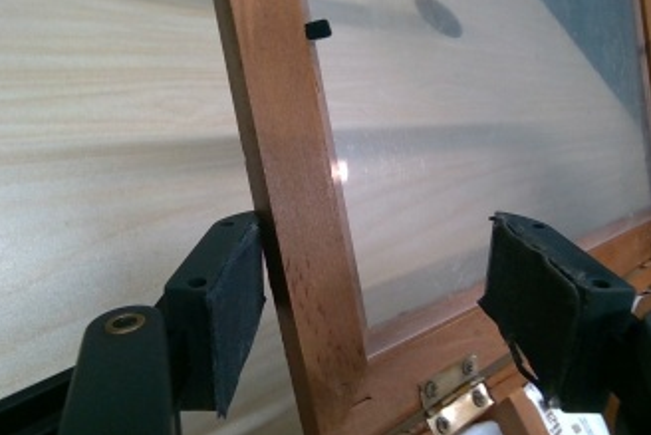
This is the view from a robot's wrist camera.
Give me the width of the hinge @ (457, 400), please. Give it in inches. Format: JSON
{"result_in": 0.6}
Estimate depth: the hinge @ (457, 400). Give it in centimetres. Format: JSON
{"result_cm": 11.9}
